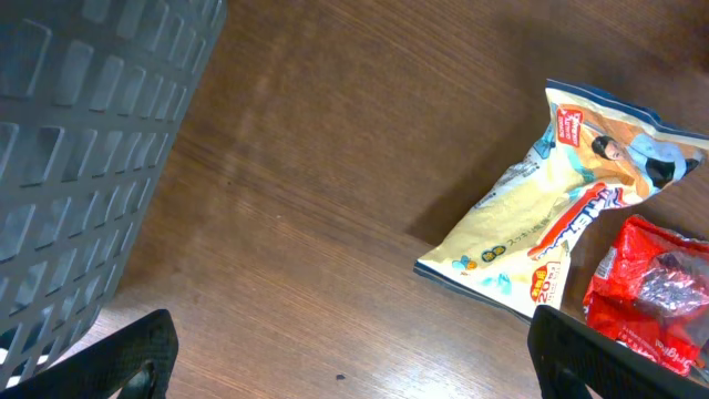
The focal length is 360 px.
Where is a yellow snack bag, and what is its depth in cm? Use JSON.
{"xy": [609, 155], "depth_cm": 23.5}
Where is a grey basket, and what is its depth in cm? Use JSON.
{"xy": [104, 59], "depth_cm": 15.8}
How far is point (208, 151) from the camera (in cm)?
31.0
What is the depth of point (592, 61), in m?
0.308
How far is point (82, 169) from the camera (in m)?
0.176
